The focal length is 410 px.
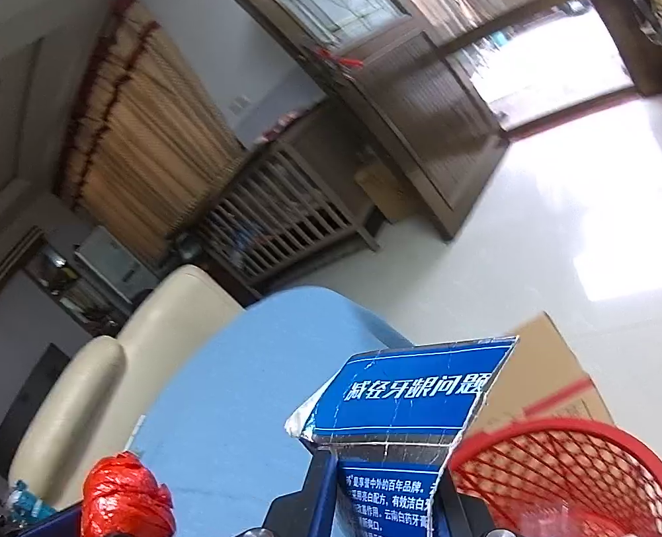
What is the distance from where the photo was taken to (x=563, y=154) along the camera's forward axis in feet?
5.72

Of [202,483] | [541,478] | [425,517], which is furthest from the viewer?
[202,483]

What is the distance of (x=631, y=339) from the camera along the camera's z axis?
2.648 feet

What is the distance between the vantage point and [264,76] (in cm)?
260.8

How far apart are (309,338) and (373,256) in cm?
173.7

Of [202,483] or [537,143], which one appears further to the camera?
[537,143]

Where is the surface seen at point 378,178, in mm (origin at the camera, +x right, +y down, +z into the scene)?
(258, -516, 2265)

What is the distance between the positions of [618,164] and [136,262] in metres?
4.98

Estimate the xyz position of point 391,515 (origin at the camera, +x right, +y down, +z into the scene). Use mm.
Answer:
(15, 64, 91)

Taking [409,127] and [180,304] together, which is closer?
[180,304]

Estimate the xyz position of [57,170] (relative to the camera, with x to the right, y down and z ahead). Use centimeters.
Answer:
(-342.6, -142.6, 419.0)

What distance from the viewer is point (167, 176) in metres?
3.59

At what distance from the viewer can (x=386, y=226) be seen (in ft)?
8.24

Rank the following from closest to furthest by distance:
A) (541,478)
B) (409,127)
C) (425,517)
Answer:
(425,517) < (541,478) < (409,127)

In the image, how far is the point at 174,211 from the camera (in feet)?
12.74

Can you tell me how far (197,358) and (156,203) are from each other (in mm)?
3442

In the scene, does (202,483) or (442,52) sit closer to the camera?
(202,483)

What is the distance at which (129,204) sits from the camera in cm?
409.7

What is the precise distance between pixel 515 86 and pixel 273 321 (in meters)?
2.52

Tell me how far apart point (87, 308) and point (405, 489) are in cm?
546.6

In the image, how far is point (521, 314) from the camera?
1.17 metres

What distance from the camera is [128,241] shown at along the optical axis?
460.3 cm

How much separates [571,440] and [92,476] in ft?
1.07
